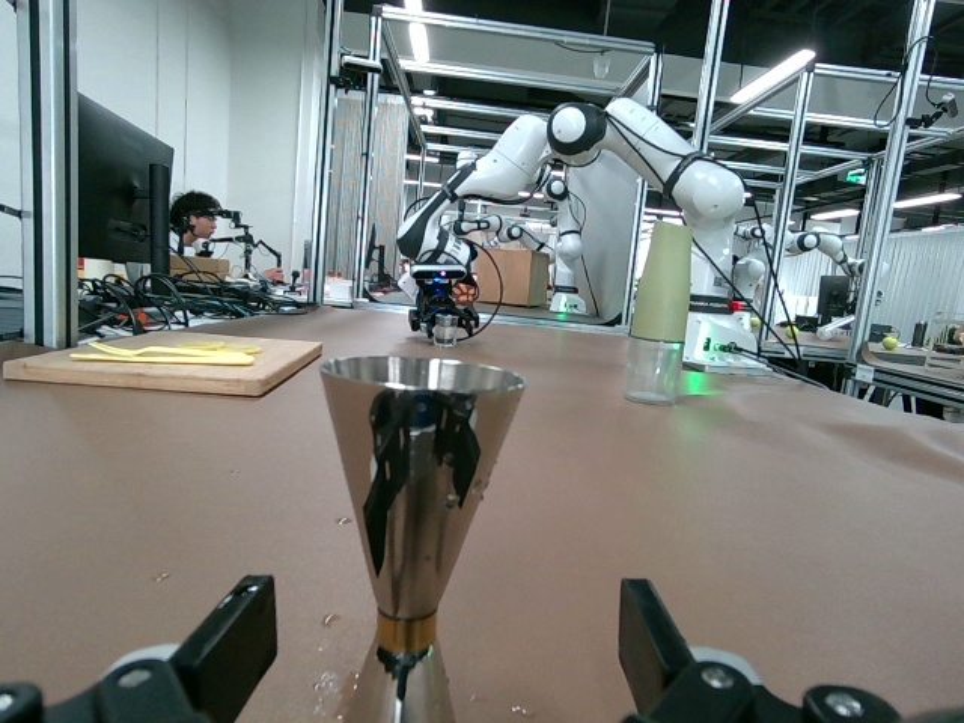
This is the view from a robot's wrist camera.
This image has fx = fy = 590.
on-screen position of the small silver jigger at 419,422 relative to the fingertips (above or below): above
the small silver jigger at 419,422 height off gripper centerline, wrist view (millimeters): 53 up
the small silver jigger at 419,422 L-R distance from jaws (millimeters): 5 to the left
